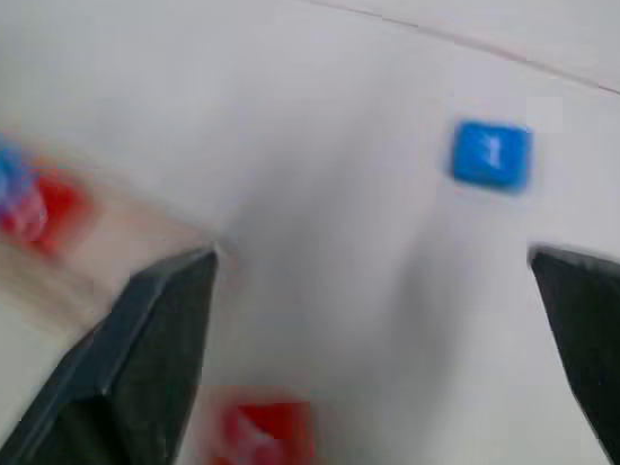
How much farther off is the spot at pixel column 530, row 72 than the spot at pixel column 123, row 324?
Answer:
15.2 cm
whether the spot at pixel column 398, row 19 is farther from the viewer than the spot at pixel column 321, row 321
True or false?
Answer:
true
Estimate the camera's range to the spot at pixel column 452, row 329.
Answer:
15.8 cm
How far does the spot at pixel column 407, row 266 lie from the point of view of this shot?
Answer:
17.3 cm
